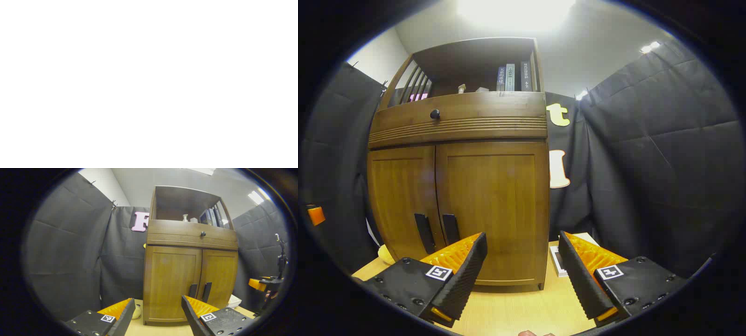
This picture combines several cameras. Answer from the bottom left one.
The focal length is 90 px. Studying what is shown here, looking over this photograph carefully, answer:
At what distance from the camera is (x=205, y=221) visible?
57.2 centimetres

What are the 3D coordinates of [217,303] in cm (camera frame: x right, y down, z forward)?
(40.5, 35.1, 31.6)

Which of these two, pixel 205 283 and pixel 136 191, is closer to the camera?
pixel 205 283

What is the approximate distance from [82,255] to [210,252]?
0.982 meters

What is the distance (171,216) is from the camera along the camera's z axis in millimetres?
833

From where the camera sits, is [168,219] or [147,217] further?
[147,217]

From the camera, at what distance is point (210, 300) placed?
330mm

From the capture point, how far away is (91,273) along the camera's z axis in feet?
2.409

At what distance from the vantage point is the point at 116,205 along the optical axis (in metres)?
1.174

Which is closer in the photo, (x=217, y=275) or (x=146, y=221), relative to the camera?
(x=217, y=275)

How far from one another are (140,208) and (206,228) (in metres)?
1.017

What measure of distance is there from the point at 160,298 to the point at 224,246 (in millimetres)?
486

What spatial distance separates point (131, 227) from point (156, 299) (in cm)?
96.7

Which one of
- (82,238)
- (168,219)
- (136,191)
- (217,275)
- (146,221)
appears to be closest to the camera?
(217,275)

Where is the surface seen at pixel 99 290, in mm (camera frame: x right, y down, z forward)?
(-568, 477, 779)

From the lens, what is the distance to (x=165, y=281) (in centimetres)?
39.1

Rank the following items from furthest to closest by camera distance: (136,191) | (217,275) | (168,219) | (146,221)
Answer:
(136,191)
(146,221)
(168,219)
(217,275)

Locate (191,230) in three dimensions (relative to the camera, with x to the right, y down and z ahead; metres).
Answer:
(0.218, -0.130, 0.405)

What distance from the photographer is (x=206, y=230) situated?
39.8 centimetres

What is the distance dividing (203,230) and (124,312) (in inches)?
19.95

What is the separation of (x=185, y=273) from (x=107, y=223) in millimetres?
1107

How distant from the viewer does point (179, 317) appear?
0.358 m

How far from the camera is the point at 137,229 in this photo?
1.074m
